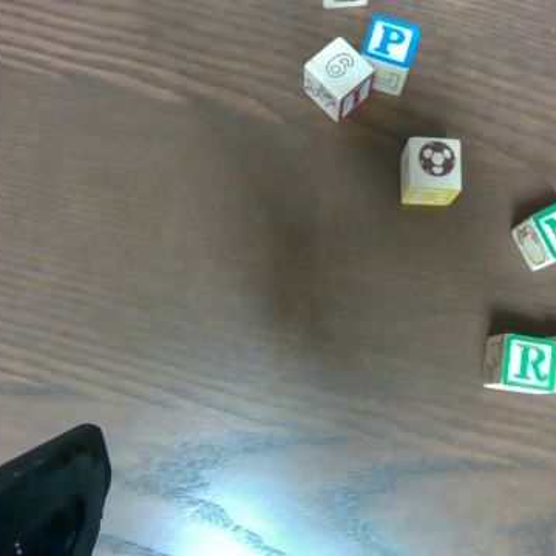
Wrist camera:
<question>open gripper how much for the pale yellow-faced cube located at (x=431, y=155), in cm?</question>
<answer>Best guess: 3.3 cm.</answer>
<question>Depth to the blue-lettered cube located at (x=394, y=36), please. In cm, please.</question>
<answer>Estimated at 29.6 cm.</answer>
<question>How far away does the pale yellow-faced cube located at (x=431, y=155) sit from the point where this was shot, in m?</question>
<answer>The depth is 0.283 m.</answer>
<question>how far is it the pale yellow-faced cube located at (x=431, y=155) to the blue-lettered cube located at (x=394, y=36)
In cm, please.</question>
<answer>Best guess: 7.7 cm.</answer>
